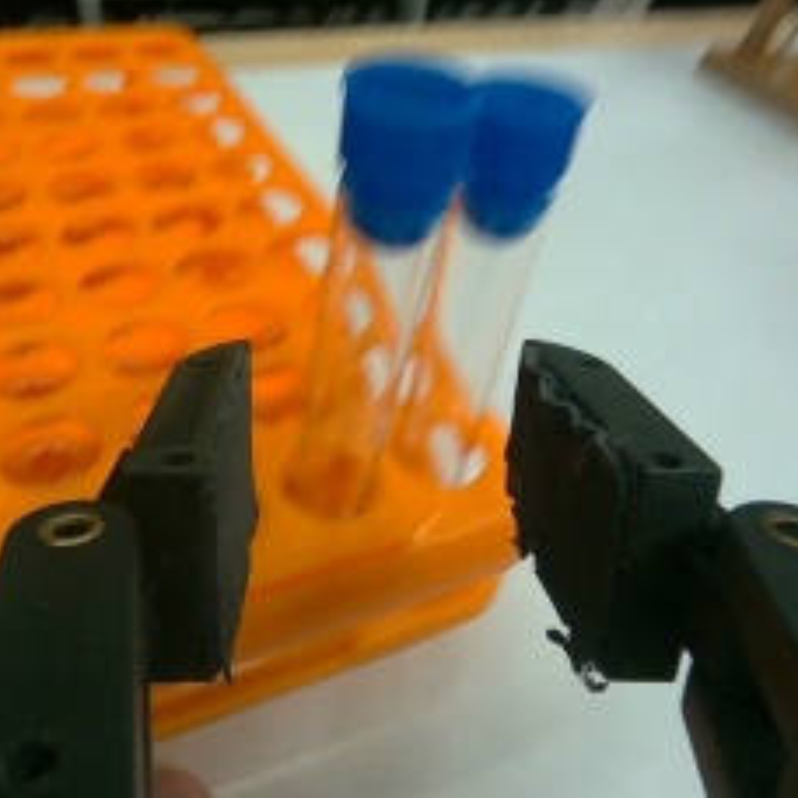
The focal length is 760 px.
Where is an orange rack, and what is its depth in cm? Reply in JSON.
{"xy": [75, 218], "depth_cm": 19.0}
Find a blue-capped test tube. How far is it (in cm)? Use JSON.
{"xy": [411, 99], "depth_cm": 8.8}
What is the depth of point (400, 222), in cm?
9.4
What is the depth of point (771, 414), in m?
0.237
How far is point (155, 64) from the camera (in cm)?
26.6
